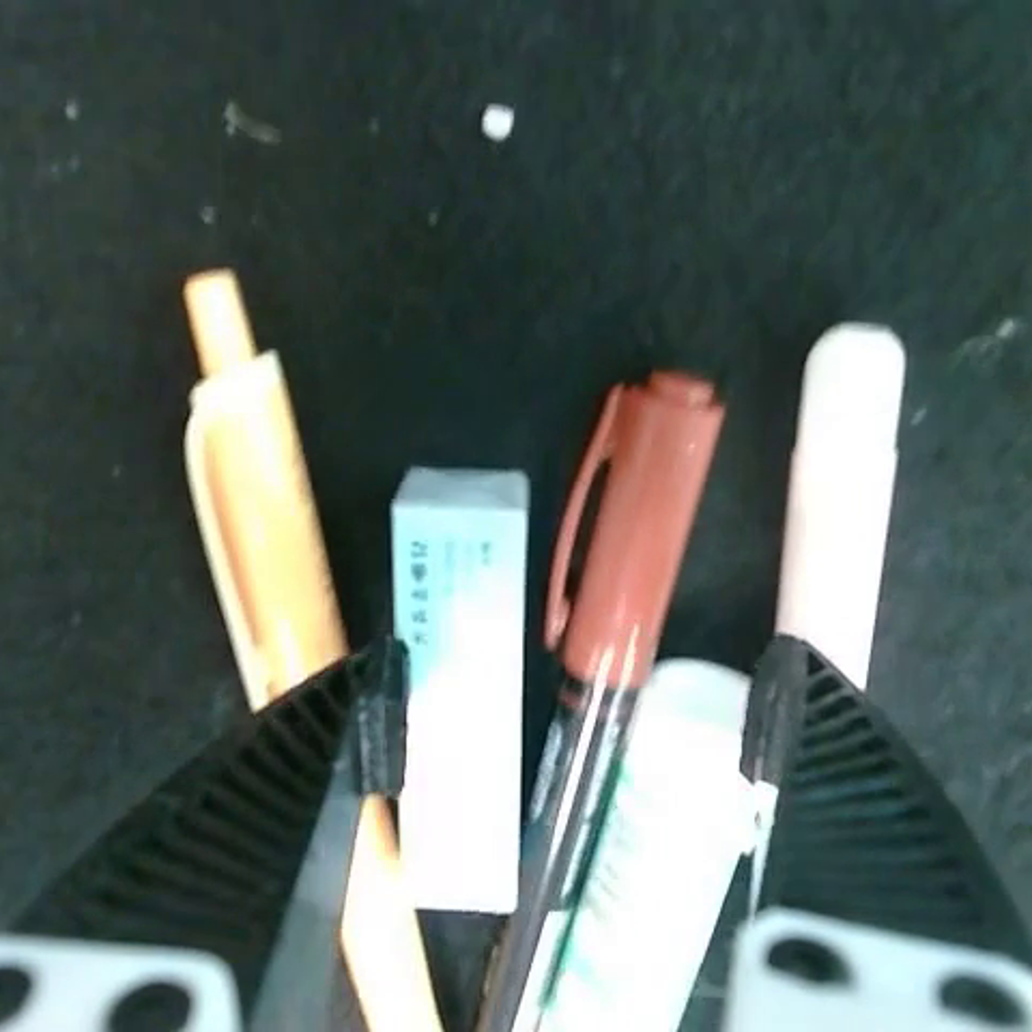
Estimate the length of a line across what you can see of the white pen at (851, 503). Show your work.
Real size ≈ 1.4 cm
Opposite edges: (787, 497), (890, 508)
Size in pixels = √((890 − 787)² + (508 − 497)²) = 104 px
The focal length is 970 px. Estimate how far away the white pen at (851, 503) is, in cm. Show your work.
Depth = focal length × real size / size in pixels = 970 × 1.4 / 104 = 13.1 cm
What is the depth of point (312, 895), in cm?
9.3
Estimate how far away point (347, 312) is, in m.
0.124
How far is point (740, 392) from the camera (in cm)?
13.3
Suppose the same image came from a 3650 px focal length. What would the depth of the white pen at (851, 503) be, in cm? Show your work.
Depth = focal length × real size / size in pixels = 3650 × 1.4 / 104 = 49.1 cm
